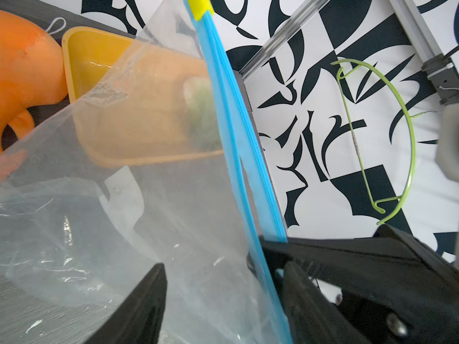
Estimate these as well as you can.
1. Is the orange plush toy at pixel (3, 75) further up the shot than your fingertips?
Yes.
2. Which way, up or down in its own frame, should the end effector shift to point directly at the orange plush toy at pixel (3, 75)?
Up.
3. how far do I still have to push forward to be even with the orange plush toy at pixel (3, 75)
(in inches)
8.0 inches forward.
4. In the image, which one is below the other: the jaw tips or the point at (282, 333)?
The point at (282, 333).
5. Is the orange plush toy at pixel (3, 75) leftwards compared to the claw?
yes
